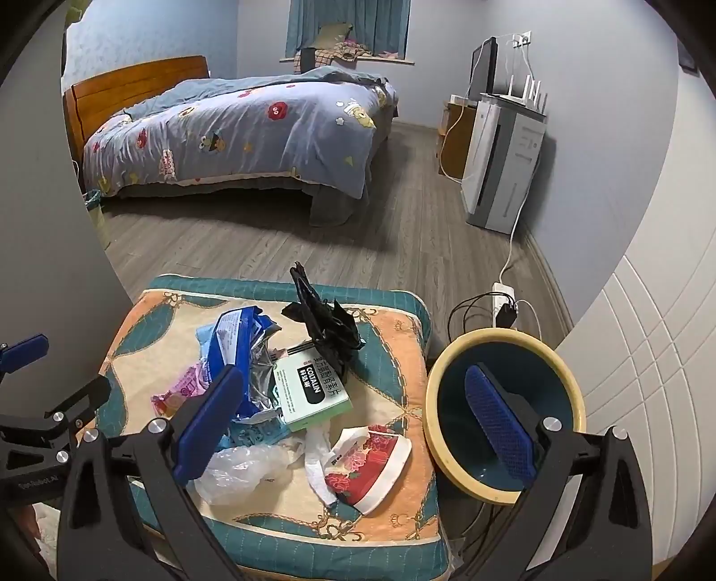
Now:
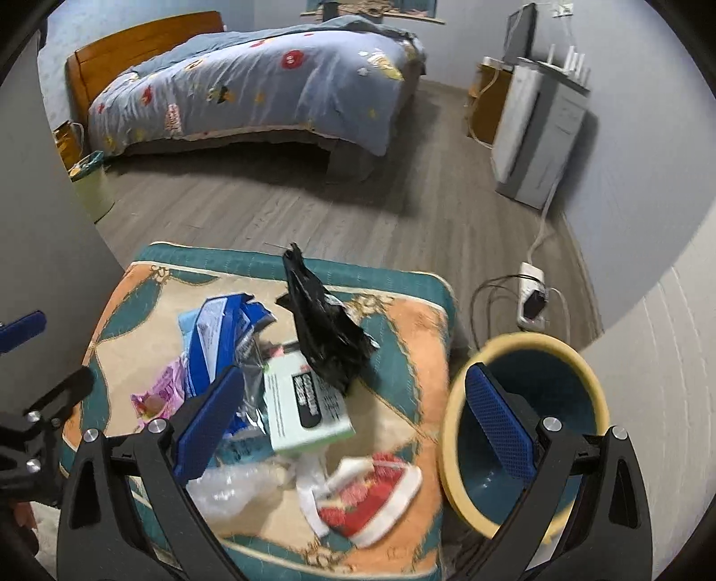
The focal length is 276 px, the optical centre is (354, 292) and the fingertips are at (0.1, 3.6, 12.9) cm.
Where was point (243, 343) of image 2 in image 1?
[256, 344]
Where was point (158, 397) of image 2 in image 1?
[179, 394]
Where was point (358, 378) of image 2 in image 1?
[350, 371]
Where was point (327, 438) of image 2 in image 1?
[330, 408]
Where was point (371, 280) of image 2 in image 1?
[356, 298]
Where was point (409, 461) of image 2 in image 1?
[399, 433]
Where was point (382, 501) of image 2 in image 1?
[380, 466]
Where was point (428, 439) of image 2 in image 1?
[415, 417]
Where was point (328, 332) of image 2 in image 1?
[327, 318]
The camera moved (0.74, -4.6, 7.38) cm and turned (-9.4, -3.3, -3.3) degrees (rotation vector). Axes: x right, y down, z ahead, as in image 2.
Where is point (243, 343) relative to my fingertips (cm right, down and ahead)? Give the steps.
Same point in image 1: (256, 344)
Lens distortion: small
Without the rotation = (256, 344) rotated by (9.4, 3.3, 3.3) degrees = (273, 293)
Shift in y = 293 - 343 = -50 px
Pixels from centre = 293 - 292 = 1 px
Depth = (focal length * move down - pixels from centre * move ahead) / shift = (276 * (-4.6) - 1 * 7.38) / (-50) = (-1269.6 - 7.38) / (-50) = -1276.98 / (-50) = 25.5 cm
Right of the camera ≈ -11.1 cm
Down from the camera ≈ 5.0 cm
Offset = (right, down, depth) - fingertips = (-11.1, 5.0, 25.5) - (0.1, 3.6, 12.9) = (-11.2, 1.4, 12.6) cm
Is that point where the fingertips would close? no
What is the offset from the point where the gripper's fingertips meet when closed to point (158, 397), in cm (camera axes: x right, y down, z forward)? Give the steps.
Same point in image 1: (179, 394)
Lens distortion: too large to triangulate
Estimated depth ≈ 22.4 cm
Right of the camera ≈ -21.0 cm
Down from the camera ≈ 11.2 cm
Offset = (right, down, depth) - fingertips = (-21.0, 11.2, 22.4) - (0.1, 3.6, 12.9) = (-21.1, 7.6, 9.5) cm
Is that point where the fingertips would close? no
